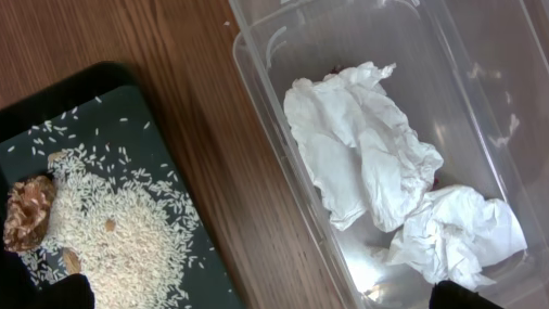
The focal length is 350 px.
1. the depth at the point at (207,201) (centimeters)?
32.1 cm
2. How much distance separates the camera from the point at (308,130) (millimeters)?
274 mm
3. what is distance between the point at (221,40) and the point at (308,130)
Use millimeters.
123 mm
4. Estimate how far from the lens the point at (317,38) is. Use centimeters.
32.6 cm
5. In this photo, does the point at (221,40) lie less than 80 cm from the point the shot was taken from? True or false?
True
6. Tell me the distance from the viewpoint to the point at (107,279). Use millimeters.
311 mm
